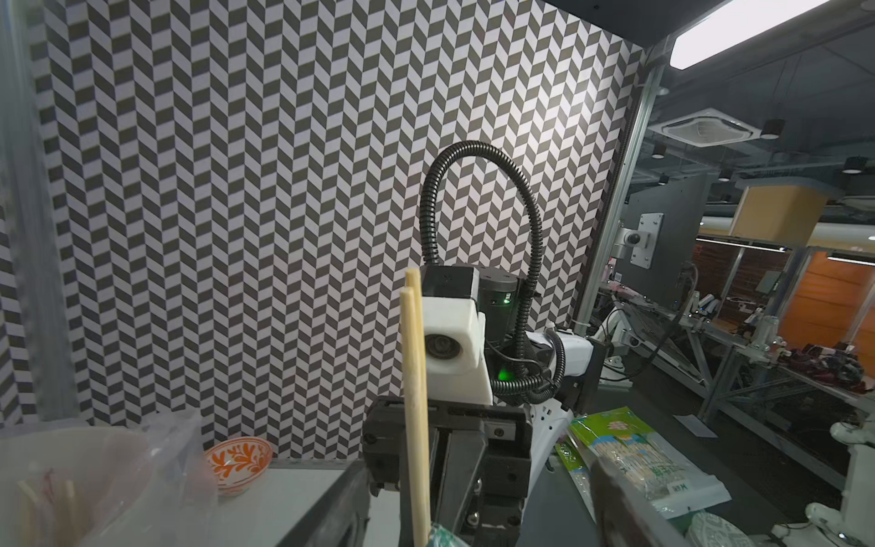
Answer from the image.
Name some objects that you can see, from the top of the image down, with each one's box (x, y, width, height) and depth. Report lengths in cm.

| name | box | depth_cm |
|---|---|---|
| green plastic package | [569, 407, 118, 93] | 73.3 |
| orange patterned bowl | [206, 437, 67, 59] | 58.1 |

